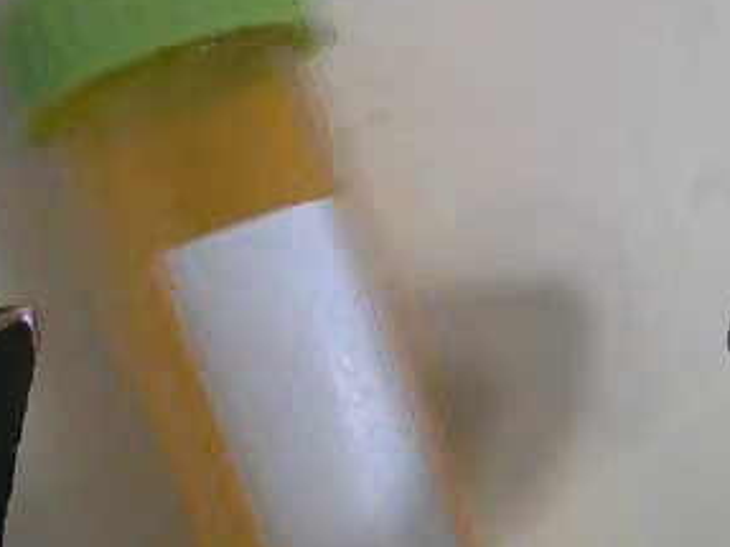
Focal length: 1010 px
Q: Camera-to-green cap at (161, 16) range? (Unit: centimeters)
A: Approximately 10.1 cm
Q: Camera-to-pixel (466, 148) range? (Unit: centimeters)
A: Approximately 12.4 cm
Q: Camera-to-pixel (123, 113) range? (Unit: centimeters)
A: Approximately 10.5 cm
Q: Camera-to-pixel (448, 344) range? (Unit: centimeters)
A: Approximately 12.2 cm
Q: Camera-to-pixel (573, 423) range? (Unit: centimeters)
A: Approximately 12.2 cm
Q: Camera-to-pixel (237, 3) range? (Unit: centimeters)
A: Approximately 10.4 cm
